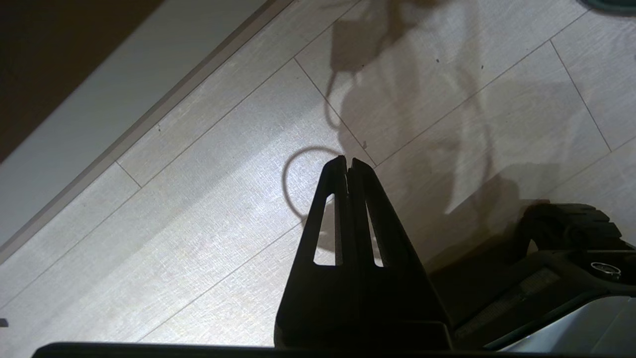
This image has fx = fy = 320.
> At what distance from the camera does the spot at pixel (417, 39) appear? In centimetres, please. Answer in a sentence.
Relative to the camera, the spot at pixel (417, 39) sits at a depth of 43.7cm.
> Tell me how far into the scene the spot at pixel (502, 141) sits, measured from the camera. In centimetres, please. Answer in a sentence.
The spot at pixel (502, 141) is at a depth of 47.3cm.
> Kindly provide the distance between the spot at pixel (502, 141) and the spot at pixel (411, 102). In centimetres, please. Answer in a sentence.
A straight line from the spot at pixel (502, 141) to the spot at pixel (411, 102) would be 14.9cm long.
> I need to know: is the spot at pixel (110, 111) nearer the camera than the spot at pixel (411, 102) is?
yes
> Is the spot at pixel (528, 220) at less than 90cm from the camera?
yes
